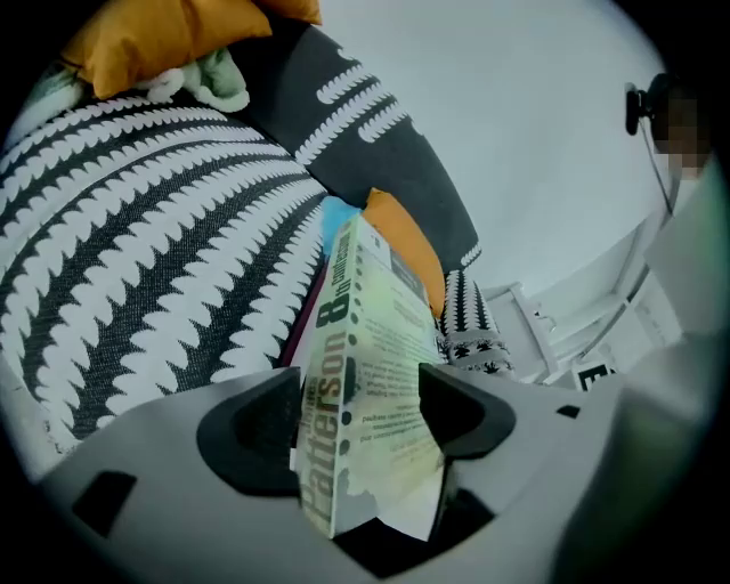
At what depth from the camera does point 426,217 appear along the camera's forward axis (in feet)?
1.56

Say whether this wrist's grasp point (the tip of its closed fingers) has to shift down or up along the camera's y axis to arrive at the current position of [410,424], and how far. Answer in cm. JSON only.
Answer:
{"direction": "down", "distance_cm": 5.3}

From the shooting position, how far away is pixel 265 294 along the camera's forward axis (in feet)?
0.48

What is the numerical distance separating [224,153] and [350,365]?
32.5 centimetres

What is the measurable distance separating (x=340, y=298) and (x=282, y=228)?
138 millimetres

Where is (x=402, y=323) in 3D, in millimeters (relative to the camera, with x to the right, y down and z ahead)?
(38, 35, 160)

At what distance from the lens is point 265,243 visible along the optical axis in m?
0.17

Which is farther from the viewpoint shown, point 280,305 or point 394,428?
point 280,305

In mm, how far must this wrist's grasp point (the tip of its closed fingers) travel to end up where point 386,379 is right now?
15

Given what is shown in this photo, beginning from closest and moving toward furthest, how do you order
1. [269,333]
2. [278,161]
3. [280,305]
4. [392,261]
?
[269,333]
[280,305]
[392,261]
[278,161]

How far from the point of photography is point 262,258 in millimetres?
161

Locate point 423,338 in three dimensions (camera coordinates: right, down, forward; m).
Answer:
(0.071, 0.060, 0.188)

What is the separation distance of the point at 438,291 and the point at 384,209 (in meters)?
0.28

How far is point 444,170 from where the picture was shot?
0.43 m

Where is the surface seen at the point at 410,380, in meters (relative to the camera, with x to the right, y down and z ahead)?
(0.041, 0.082, 0.136)

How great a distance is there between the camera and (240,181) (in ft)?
0.59

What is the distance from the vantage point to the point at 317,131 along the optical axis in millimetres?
320

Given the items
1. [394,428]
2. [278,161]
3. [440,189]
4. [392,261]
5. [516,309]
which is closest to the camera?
[394,428]

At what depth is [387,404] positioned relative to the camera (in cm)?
10.3

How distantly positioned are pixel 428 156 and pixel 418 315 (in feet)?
1.47

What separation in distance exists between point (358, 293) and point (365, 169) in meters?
0.40

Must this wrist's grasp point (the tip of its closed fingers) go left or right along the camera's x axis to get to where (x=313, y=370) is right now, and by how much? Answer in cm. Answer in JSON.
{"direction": "left", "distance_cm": 4.4}

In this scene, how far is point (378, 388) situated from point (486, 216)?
0.72 meters

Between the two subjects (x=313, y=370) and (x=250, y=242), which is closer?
(x=313, y=370)

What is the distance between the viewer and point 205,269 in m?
0.11

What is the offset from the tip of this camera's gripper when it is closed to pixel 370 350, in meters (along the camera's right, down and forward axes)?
(-0.003, -0.010, 0.003)
